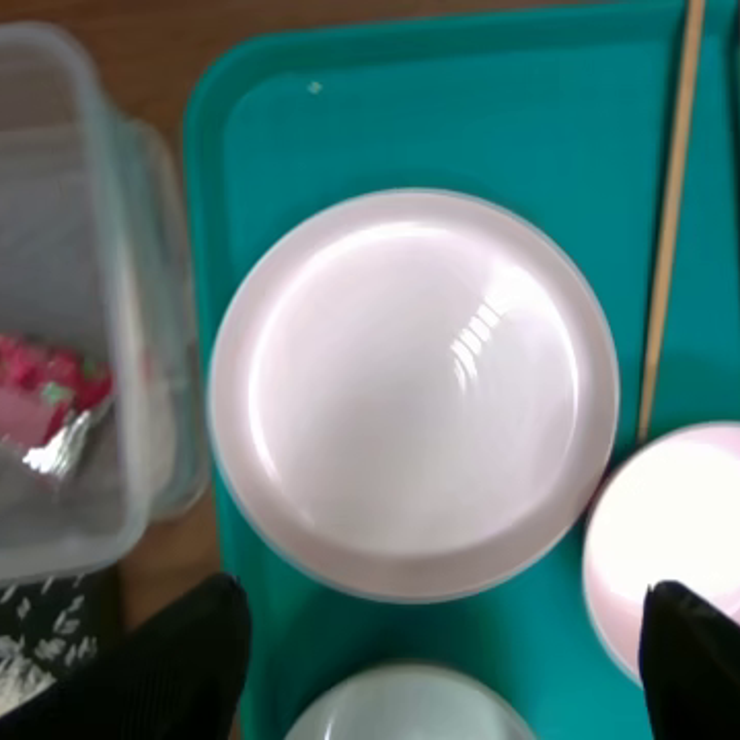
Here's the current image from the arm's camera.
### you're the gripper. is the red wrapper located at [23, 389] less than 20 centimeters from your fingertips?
no

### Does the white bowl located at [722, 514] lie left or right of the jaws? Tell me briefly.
Hmm, right.

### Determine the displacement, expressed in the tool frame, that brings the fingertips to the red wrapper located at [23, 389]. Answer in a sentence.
Shift 18.5 centimeters left, 6.2 centimeters down and 18.5 centimeters forward.

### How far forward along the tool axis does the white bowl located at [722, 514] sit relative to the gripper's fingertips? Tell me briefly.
Something like 18.5 centimeters.

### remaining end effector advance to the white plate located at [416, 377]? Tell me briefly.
22.0 centimeters ahead.

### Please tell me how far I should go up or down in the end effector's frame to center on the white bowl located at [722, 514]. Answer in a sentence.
The TCP, moving up or down in the end effector's frame to center on the white bowl located at [722, 514], needs to go 12.8 centimeters down.

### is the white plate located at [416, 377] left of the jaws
yes

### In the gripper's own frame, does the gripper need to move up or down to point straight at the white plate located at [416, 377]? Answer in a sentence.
You'd move down.

